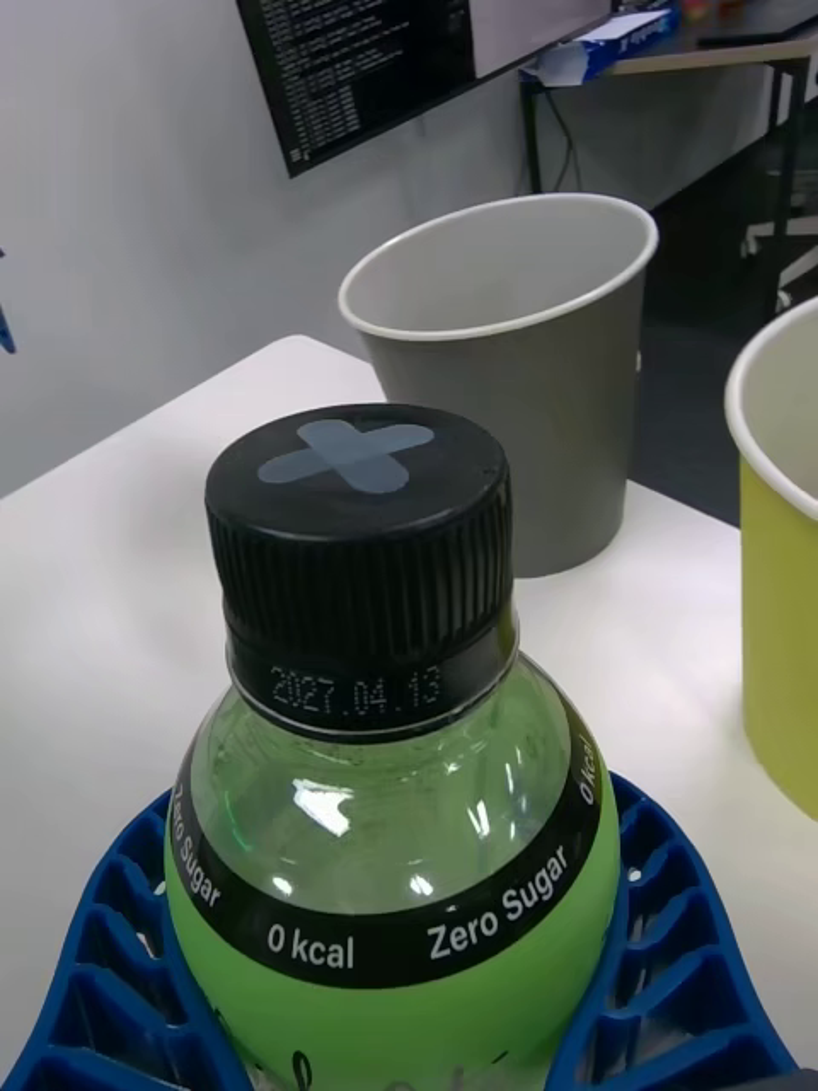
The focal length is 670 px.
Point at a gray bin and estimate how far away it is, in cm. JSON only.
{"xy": [541, 328], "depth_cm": 36.8}
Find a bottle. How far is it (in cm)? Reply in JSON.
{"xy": [379, 831], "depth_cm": 9.2}
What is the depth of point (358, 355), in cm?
216.4
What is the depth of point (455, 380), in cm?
40.1
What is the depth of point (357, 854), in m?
0.09
